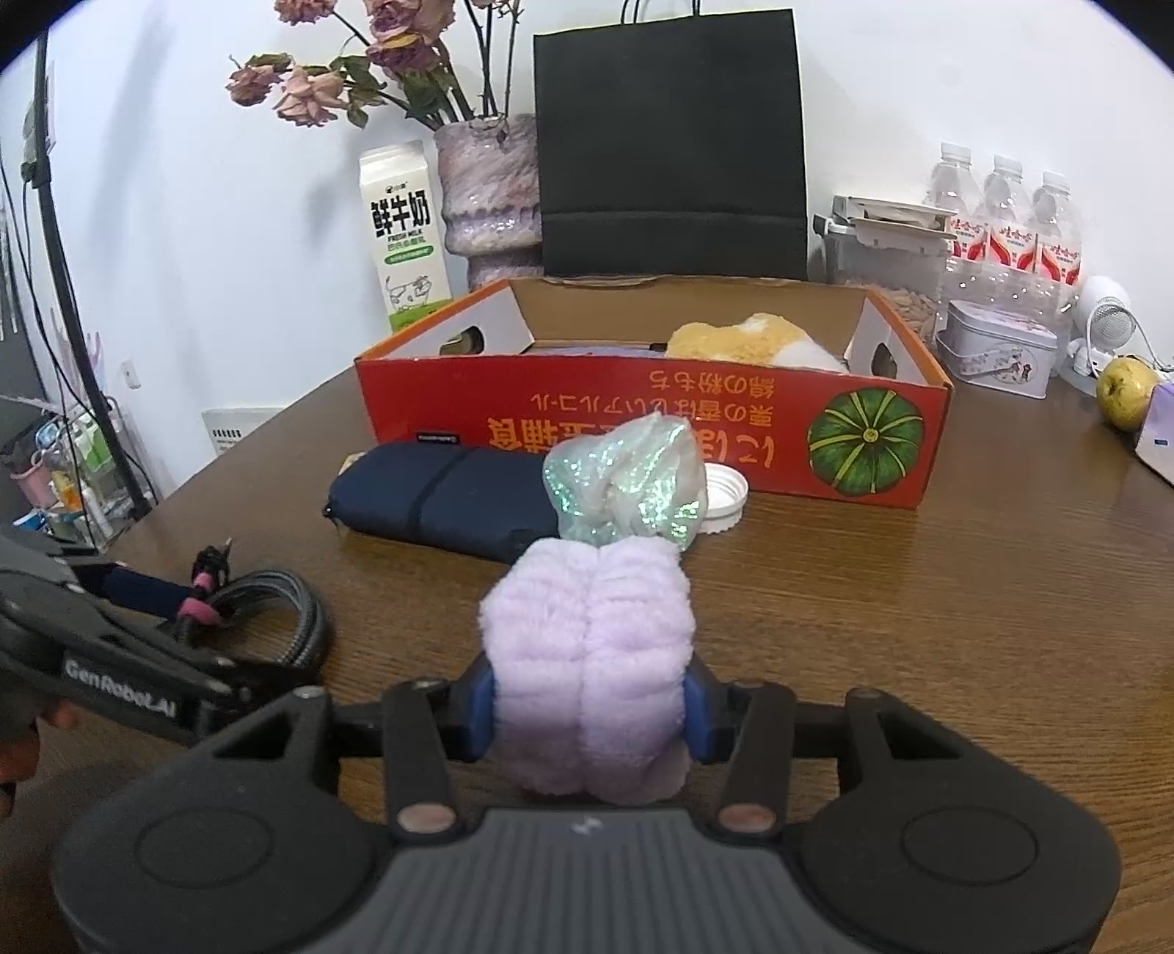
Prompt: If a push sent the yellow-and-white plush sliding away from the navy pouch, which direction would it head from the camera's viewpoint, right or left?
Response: right

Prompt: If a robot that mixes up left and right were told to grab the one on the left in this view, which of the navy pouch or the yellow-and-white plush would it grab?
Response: the yellow-and-white plush

